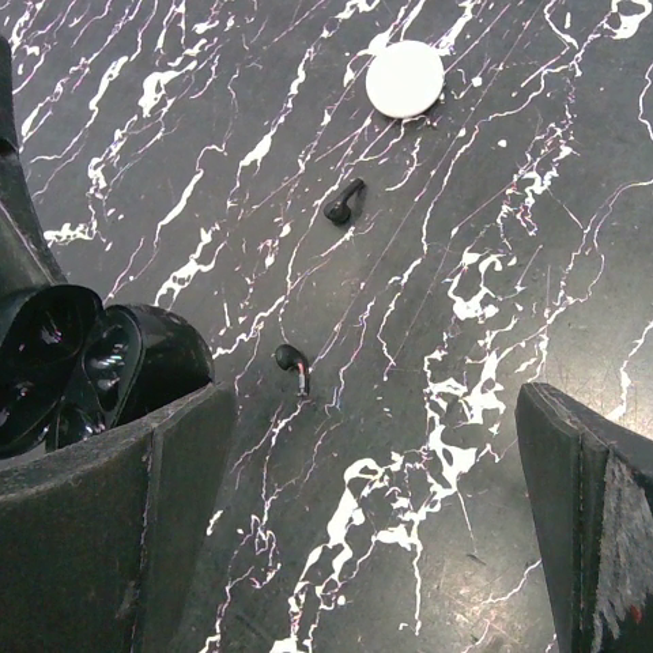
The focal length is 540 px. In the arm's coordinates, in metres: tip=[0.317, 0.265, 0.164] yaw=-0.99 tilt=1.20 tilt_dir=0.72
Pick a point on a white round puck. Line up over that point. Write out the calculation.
White round puck: at (404, 75)
Going straight down, the gripper lands at: (474, 440)
Gap right in the image: about -0.030 m
Gap up in the image: about 0.224 m
Image right, in the arm's axes = (cos(yaw), sin(yaw)) = (cos(-0.99), sin(-0.99)) = (0.549, -0.836)
Image up, in the arm's axes = (-sin(yaw), cos(yaw)) = (0.836, 0.549)
Move = gap right * image right + gap up * image up = -0.030 * (0.549, -0.836) + 0.224 * (0.836, 0.549) = (0.171, 0.148) m
Target = tip + move = (0.317, 0.265) + (0.171, 0.148) = (0.488, 0.413) m
Length of the move = sqrt(0.171^2 + 0.148^2) = 0.226 m
Lined up before moving (within 0.02 m)? 0.226 >= 0.02, so no
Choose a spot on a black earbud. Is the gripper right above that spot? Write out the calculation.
Black earbud: at (289, 357)
Going straight down, the gripper lands at: (474, 440)
Gap right in the image: about -0.104 m
Gap up in the image: about 0.051 m
Image right, in the arm's axes = (cos(yaw), sin(yaw)) = (cos(-0.99), sin(-0.99)) = (0.549, -0.836)
Image up, in the arm's axes = (-sin(yaw), cos(yaw)) = (0.836, 0.549)
Move = gap right * image right + gap up * image up = -0.104 * (0.549, -0.836) + 0.051 * (0.836, 0.549) = (-0.014, 0.115) m
Target = tip + move = (0.317, 0.265) + (-0.014, 0.115) = (0.303, 0.380) m
Length of the move = sqrt((-0.014)^2 + 0.115^2) = 0.116 m
Lined up (within 0.02 m)? 0.116 >= 0.02, so no
